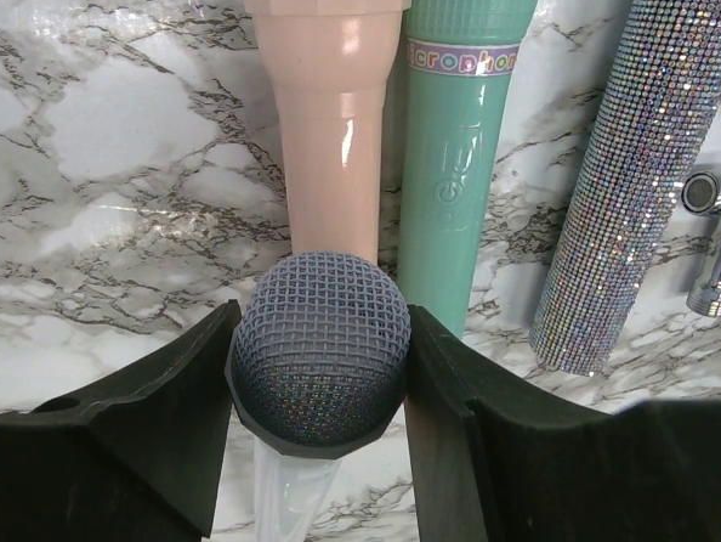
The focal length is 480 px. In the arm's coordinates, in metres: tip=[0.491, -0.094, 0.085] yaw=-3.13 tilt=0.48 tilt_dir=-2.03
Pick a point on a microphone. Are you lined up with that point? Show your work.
Microphone: pixel (318, 336)
Where the gripper would land: (325, 316)
Gap right in the image ≈ -0.007 m
Gap up in the image ≈ 0.014 m, ignoring height (the point only appears below the landing spot because of the viewpoint)
Image right, in the arm's axes = (cos(yaw), sin(yaw)) = (cos(-3.13), sin(-3.13)) = (-1.000, -0.012)
Image up, in the arm's axes = (-sin(yaw), cos(yaw)) = (0.012, -1.000)
Move = gap right * image right + gap up * image up = -0.007 * (-1.000, -0.012) + 0.014 * (0.012, -1.000) = (0.007, -0.014) m
New position = tip + move = (0.491, -0.094) + (0.007, -0.014) = (0.498, -0.108) m
Distance to move = sqrt(0.007^2 + (-0.014)^2) = 0.016 m
Lined up (within 0.02 m)? 0.016 < 0.02, so yes
